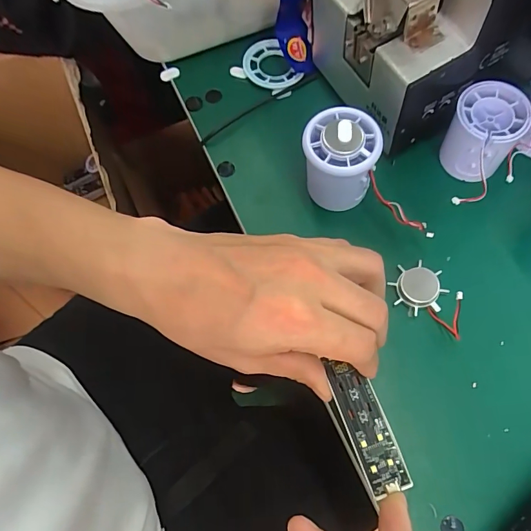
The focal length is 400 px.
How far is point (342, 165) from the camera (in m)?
0.281
